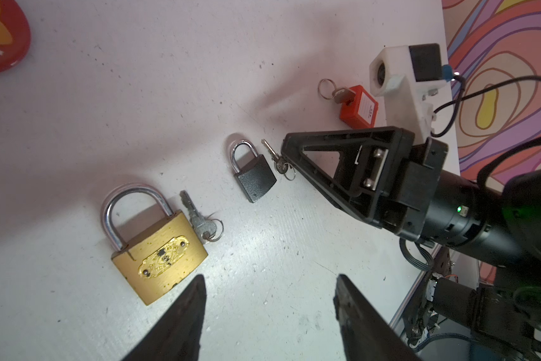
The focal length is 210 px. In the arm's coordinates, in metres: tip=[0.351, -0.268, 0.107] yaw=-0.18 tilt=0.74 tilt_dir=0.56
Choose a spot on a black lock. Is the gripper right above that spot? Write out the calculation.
Black lock: pixel (256, 178)
Going straight down, the gripper lands at: (203, 236)
Gap right in the image: about 0.043 m
Gap up in the image: about 0.042 m
Image right, in the arm's axes = (cos(yaw), sin(yaw)) = (cos(-0.18), sin(-0.18)) = (0.984, -0.179)
Image up, in the arm's axes = (-sin(yaw), cos(yaw)) = (0.179, 0.984)
Move = gap right * image right + gap up * image up = 0.043 * (0.984, -0.179) + 0.042 * (0.179, 0.984) = (0.050, 0.034) m
New position = tip + move = (0.351, -0.268) + (0.050, 0.034) = (0.401, -0.234) m
Distance to move = sqrt(0.050^2 + 0.034^2) = 0.060 m
Lined up (within 0.02 m)? 0.060 >= 0.02, so no
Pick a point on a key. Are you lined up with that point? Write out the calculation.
Key: pixel (197, 219)
Going straight down, the gripper lands at: (203, 236)
Gap right in the image: about -0.005 m
Gap up in the image: about 0.013 m
Image right, in the arm's axes = (cos(yaw), sin(yaw)) = (cos(-0.18), sin(-0.18)) = (0.984, -0.179)
Image up, in the arm's axes = (-sin(yaw), cos(yaw)) = (0.179, 0.984)
Move = gap right * image right + gap up * image up = -0.005 * (0.984, -0.179) + 0.013 * (0.179, 0.984) = (-0.003, 0.014) m
New position = tip + move = (0.351, -0.268) + (-0.003, 0.014) = (0.348, -0.254) m
Distance to move = sqrt((-0.003)^2 + 0.014^2) = 0.014 m
Lined up (within 0.02 m)? 0.014 < 0.02, so yes
